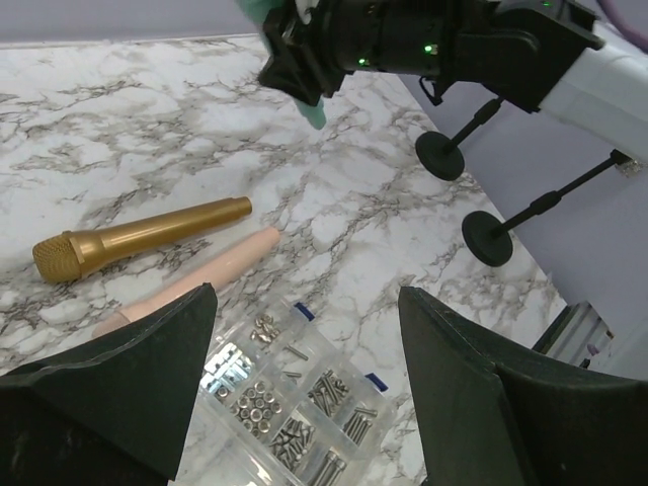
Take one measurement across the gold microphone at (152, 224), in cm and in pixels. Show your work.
True size ≈ 19.5 cm
Endpoints: (37, 268), (218, 200)
Apparent size = √((218 − 37)² + (268 − 200)²) = 193 px
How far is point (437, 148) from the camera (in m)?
0.764
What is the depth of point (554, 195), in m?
0.609
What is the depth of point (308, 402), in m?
0.440
